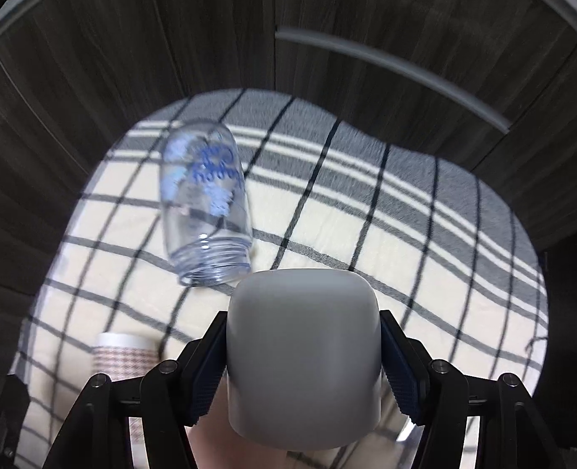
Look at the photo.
**Question:** How much distance separates the camera from the plain grey cup seen at column 302, row 355 (cm)? Digits only.
**Answer:** 7.9

**Question:** So how far is the checked cloth seen at column 384, row 254 from the surface at column 514, row 299 (cm)? Digits only.
**Answer:** 17.4

**Question:** Please report the distance between the lens and the checked cloth seen at column 384, row 254. (Unit: cm) Digits only.
**Answer:** 21.8

